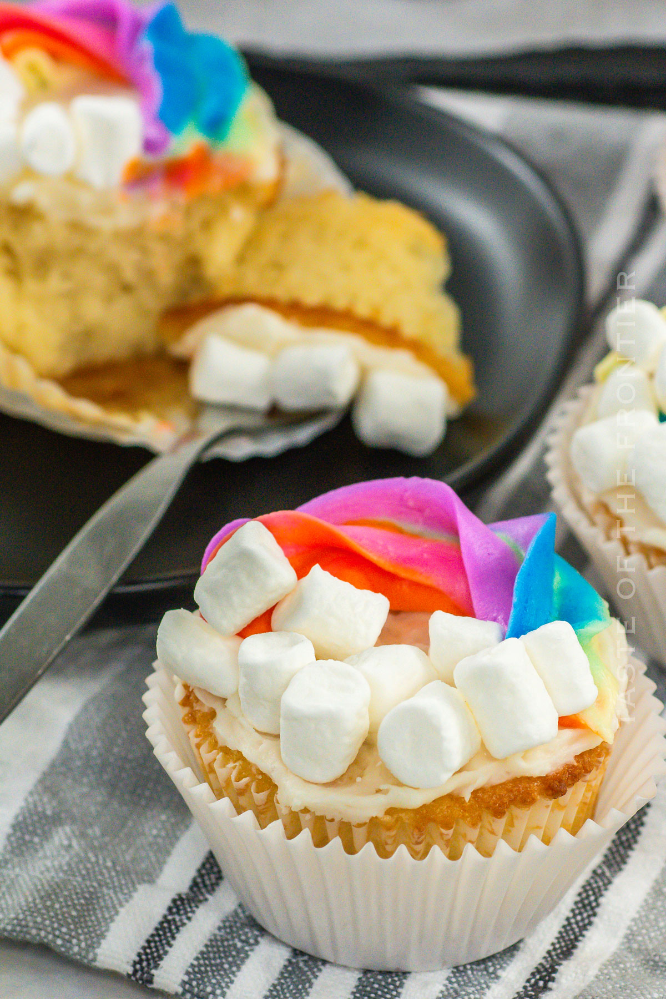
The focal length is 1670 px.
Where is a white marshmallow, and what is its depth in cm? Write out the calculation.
Location: (323, 720)
Endpoints: (309, 779), (337, 662)
Size in pixels = √((337 − 309)² + (779 − 662)²) = 120 px
True size ≈ 1.6 cm
Distance from the camera = focal length × true size ÷ size in pixels = 1670 × 1.6 ÷ 120 = 22.3 cm
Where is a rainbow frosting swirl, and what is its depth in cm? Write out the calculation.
Location: (444, 564)
Endpoints: (238, 519), (606, 627)
Size in pixels = √((606 − 238)² + (627 − 519)²) = 384 px
True size ≈ 5.5 cm
Distance from the camera = focal length × true size ÷ size in pixels = 1670 × 5.5 ÷ 384 = 23.9 cm
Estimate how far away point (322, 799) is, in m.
0.220
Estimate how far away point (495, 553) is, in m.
0.236
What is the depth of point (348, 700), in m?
0.216
